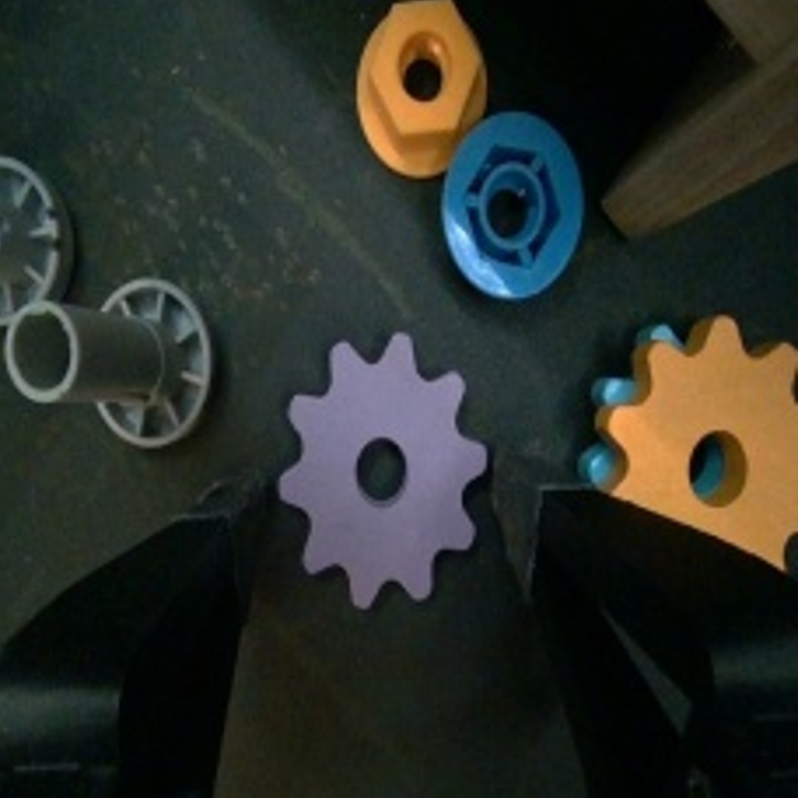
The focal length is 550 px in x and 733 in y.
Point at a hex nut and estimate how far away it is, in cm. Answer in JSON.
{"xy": [414, 134], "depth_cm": 12.9}
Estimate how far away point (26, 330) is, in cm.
9.5
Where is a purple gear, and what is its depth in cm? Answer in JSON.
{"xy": [376, 544], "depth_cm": 14.0}
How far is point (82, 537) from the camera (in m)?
0.148
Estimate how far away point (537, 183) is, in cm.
12.8
